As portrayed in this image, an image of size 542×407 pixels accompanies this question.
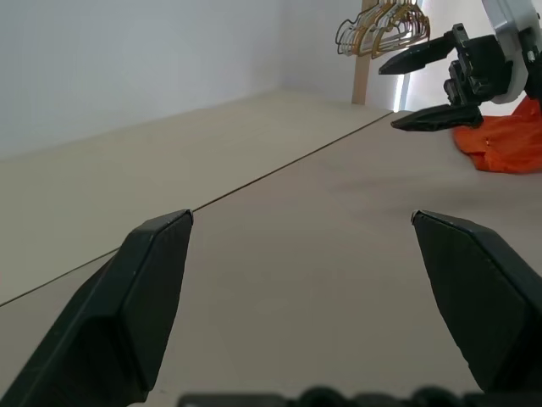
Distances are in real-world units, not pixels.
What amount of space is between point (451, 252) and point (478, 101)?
0.942 ft

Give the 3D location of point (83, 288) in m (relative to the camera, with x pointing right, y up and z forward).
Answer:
(-0.037, -0.016, 0.065)

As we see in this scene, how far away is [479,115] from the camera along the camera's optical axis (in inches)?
12.10

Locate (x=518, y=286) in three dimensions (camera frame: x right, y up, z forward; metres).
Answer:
(0.047, -0.015, 0.062)

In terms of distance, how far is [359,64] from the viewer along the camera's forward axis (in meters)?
0.83

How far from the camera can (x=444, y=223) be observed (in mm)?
88

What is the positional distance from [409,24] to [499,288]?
3.008 ft

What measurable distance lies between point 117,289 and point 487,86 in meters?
0.34

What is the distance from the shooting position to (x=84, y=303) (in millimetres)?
60

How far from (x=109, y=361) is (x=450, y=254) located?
81mm

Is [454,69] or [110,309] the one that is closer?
[110,309]

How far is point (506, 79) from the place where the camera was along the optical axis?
11.51 inches

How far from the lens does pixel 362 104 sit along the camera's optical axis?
874 millimetres

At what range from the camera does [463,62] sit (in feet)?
1.00

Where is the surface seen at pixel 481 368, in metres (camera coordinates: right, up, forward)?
(0.046, -0.035, 0.071)

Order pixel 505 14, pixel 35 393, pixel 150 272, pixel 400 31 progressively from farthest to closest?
1. pixel 400 31
2. pixel 505 14
3. pixel 150 272
4. pixel 35 393

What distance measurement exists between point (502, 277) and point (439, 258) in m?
0.02

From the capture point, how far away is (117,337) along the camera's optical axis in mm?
60

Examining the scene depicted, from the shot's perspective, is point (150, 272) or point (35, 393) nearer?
point (35, 393)

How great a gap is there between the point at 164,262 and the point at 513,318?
7.3 centimetres

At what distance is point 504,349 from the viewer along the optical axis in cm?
6.4

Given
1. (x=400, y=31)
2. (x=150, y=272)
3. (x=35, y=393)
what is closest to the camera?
(x=35, y=393)
